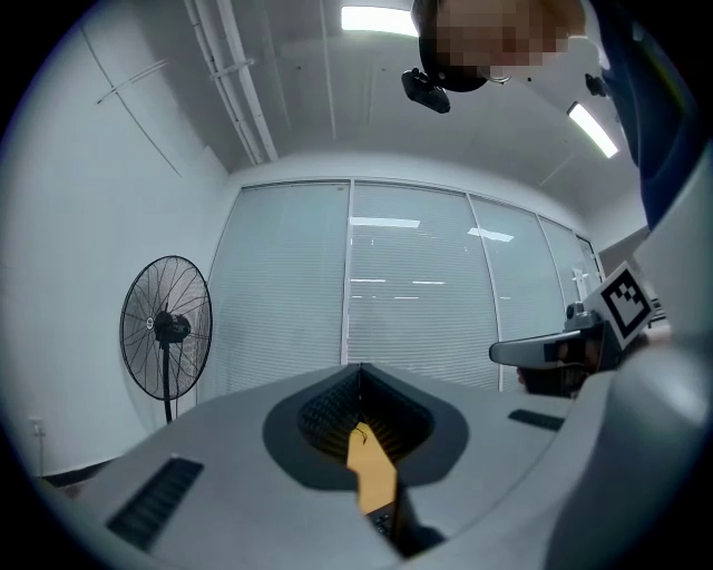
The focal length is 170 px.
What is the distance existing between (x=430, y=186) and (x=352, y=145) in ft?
3.205

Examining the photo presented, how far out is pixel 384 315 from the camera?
1052mm

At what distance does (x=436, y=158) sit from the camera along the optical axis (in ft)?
4.952

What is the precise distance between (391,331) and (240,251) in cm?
130.0

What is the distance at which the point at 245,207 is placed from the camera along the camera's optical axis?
1.309 metres

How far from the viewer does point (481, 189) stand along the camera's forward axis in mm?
1408

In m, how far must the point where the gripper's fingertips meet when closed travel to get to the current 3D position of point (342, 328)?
0.946

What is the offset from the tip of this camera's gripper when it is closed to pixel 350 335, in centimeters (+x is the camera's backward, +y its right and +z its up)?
(-90.1, -5.3, -26.4)

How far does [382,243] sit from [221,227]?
141.7 cm

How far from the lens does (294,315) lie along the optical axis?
1.047 m

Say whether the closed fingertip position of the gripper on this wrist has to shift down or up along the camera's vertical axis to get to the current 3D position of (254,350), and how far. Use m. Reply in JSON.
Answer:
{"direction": "down", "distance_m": 0.382}

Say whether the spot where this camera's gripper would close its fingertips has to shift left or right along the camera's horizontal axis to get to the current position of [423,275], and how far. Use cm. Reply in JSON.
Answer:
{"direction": "right", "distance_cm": 45.9}

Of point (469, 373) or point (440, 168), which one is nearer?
point (469, 373)

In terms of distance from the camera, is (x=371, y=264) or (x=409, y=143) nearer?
(x=371, y=264)

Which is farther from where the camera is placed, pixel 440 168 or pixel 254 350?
pixel 440 168

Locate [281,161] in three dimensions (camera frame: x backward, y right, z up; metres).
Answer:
(-1.464, -0.812, 1.306)

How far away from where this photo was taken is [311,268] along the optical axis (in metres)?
1.146

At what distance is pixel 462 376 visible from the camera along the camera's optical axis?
925mm

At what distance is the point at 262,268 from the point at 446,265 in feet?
4.472

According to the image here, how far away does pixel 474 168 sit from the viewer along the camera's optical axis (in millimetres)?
1503

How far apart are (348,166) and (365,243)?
0.889 m

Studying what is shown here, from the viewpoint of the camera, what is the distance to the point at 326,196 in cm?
134.0

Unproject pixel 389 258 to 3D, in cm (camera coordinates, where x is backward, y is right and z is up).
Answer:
(-117.4, 22.5, 18.3)

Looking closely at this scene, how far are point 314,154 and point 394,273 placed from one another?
153.6 cm

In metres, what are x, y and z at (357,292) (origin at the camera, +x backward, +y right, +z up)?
(-1.099, -0.004, -0.051)
